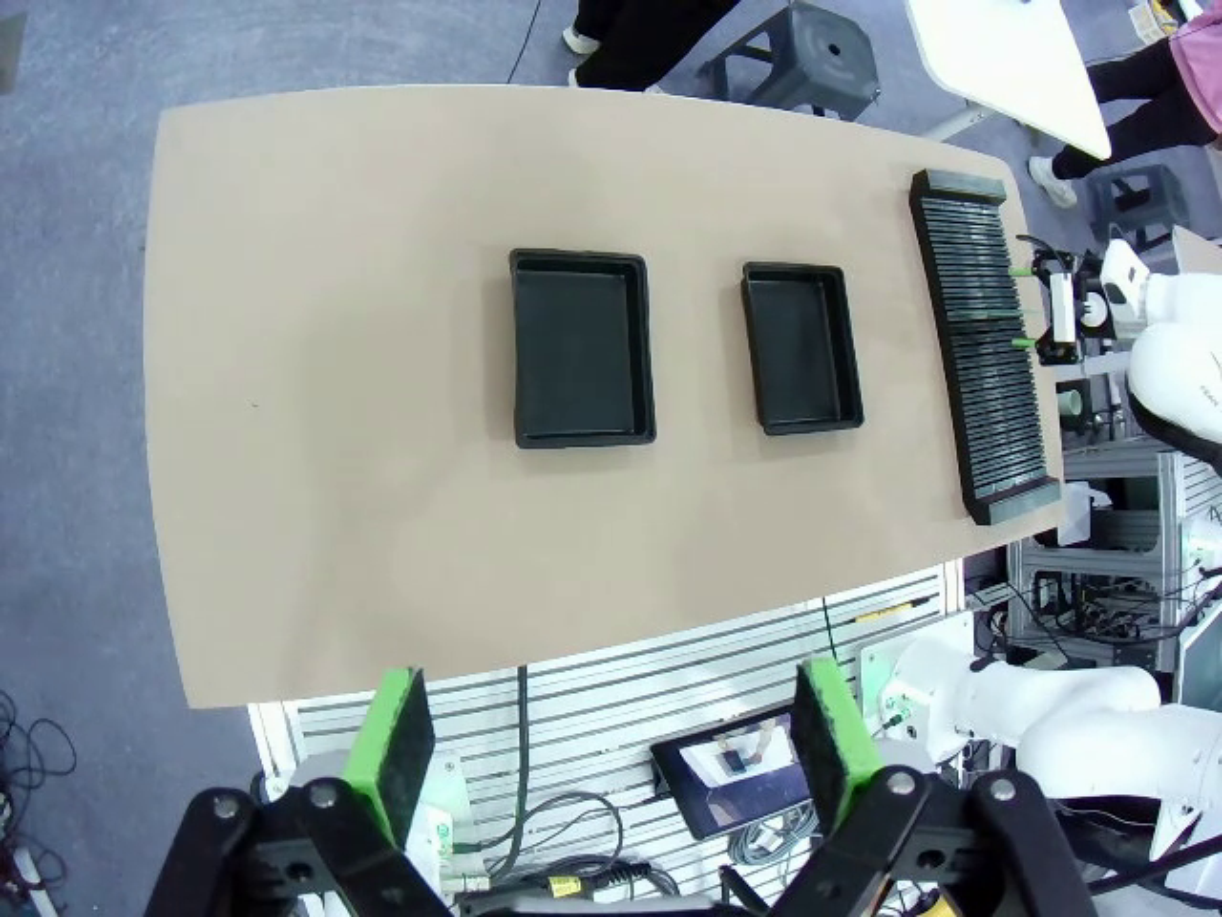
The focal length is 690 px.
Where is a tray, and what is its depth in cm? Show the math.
Location: (579, 300)
Endpoints: (518, 350), (648, 346)
Size in pixels = √((648 − 518)² + (350 − 346)²) = 130 px
Actual size ≈ 12.7 cm
Depth = focal length × actual size / size in pixels = 690 × 12.7 / 130 = 67.4 cm
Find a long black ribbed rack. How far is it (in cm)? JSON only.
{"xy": [990, 383], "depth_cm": 84.4}
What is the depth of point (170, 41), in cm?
121.9
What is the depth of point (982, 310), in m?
0.843
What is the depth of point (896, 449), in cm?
80.6
